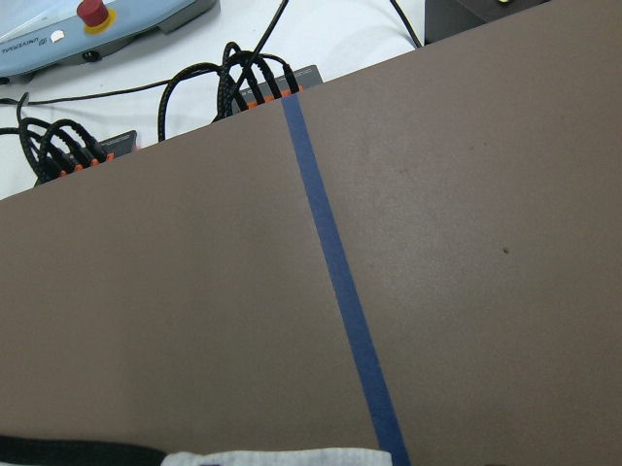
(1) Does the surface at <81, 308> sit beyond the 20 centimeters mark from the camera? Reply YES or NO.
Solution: YES
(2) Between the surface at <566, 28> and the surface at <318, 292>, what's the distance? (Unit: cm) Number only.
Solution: 21.1
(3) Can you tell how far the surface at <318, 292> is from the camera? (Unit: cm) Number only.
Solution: 22.1
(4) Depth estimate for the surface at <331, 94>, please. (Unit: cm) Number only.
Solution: 27.4
